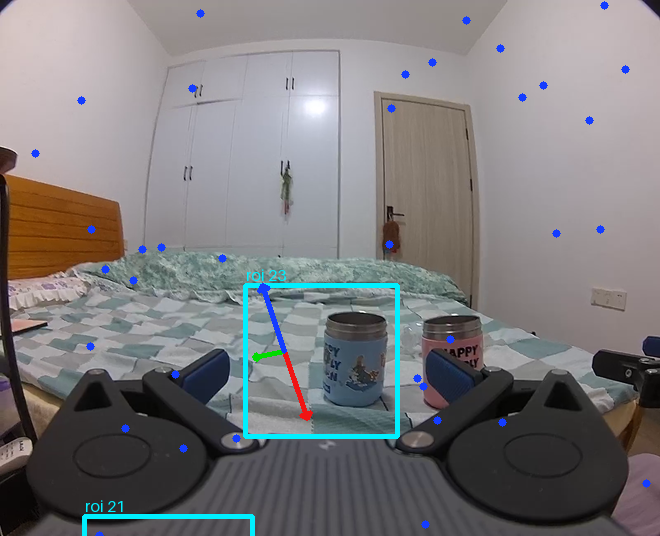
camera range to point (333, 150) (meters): 2.4
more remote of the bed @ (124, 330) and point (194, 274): point (194, 274)
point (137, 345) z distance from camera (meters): 0.5
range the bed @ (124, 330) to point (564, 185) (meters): 2.1
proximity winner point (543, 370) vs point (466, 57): point (543, 370)
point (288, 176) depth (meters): 2.3
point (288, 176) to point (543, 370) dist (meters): 2.3
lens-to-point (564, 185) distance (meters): 1.4
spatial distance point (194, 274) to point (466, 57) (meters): 3.1
